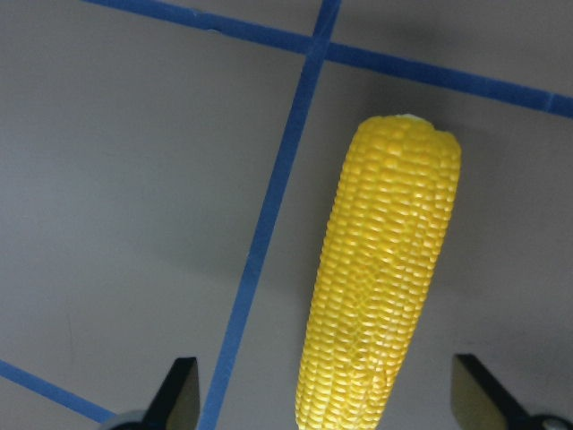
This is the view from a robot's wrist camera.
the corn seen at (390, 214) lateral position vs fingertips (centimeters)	3.0 right
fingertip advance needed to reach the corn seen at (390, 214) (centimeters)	1.6
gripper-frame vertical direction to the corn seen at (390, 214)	up
